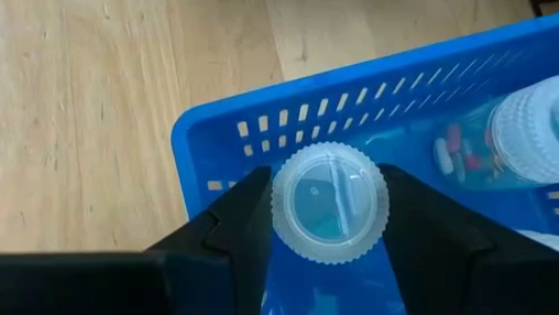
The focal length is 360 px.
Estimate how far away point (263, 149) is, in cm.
13.8
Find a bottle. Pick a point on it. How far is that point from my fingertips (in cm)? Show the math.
Where the fingertips would meet: at (325, 179), depth: about 10.9 cm
Bottle: at (545, 137), depth: about 9.9 cm
Ahead = object depth - fingertip depth = 9.9 - 10.9 = -1.0 cm
Right of the fingertips: about 6.1 cm
Down from the fingertips: about -1.3 cm
Distance = sqrt(ahead^2 + right^2 + down^2) = sqrt((-1.0)^2 + 6.1^2 + (-1.3)^2) = 6.3 cm
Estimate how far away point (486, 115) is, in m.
0.122
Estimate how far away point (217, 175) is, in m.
0.116
